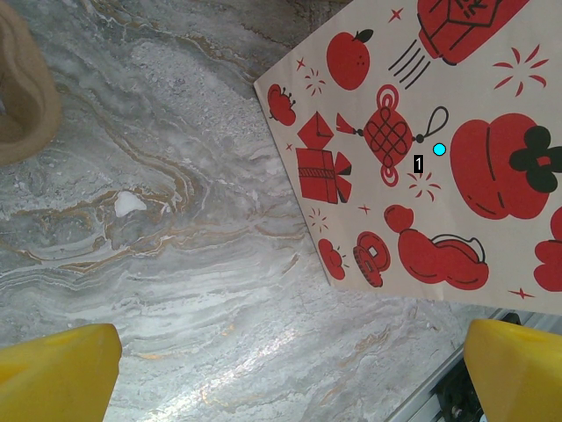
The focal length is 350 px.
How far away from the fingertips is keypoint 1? roughly 160 mm
